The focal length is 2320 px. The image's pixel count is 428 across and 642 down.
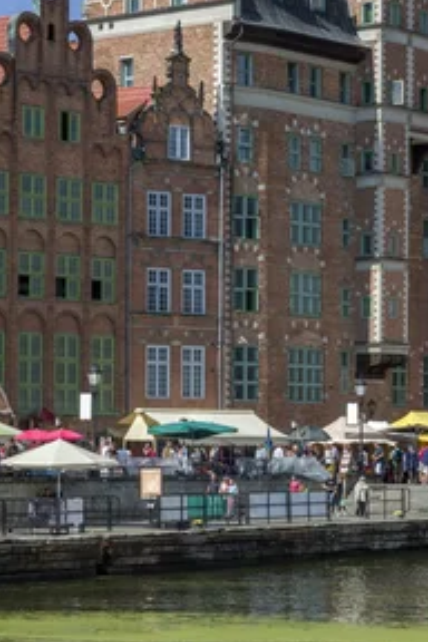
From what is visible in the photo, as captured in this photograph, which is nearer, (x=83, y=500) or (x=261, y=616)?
(x=261, y=616)

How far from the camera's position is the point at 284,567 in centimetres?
7041

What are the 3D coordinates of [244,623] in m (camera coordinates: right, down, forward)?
(0.70, 7.04, 54.44)

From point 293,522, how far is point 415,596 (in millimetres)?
12443

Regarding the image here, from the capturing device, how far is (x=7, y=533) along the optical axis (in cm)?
6545

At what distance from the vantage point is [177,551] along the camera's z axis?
222ft

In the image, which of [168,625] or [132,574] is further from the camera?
[132,574]

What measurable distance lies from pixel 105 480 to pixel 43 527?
8.43 meters

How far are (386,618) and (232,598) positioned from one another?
5.05 m

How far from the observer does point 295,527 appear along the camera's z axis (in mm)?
72373

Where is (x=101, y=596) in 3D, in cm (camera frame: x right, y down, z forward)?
(-288, 704, 5976)

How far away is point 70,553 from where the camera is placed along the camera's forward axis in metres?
64.2

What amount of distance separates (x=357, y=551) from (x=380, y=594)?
12.2 metres

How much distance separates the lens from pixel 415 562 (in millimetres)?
74690

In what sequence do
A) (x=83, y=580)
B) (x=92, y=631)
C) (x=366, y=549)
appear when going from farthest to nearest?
(x=366, y=549) → (x=83, y=580) → (x=92, y=631)

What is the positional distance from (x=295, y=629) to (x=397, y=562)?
21.2 meters

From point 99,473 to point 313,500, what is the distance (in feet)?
23.3

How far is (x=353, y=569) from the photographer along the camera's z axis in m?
70.8

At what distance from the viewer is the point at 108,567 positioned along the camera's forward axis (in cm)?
6539

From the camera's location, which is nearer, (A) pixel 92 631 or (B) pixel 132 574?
(A) pixel 92 631

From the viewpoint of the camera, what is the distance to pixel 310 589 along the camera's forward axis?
2496 inches

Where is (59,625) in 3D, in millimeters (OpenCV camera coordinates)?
(-3516, 6905, 53041)

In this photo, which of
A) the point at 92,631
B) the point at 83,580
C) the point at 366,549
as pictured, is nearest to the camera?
the point at 92,631
